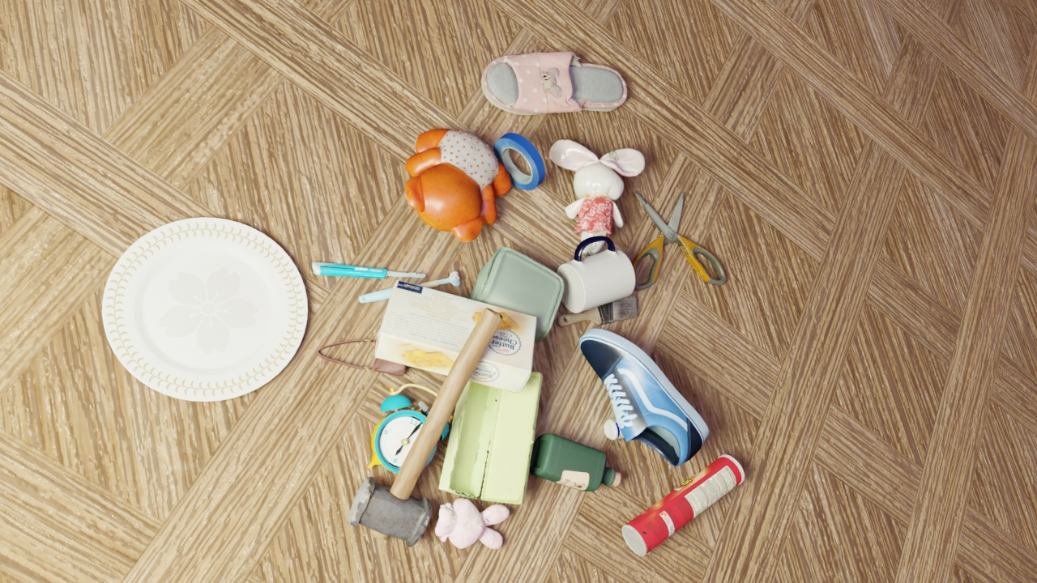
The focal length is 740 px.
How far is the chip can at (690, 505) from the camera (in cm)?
113.4
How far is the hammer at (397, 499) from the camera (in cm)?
95.1
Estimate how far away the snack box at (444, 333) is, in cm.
101.8
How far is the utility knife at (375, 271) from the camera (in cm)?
105.5
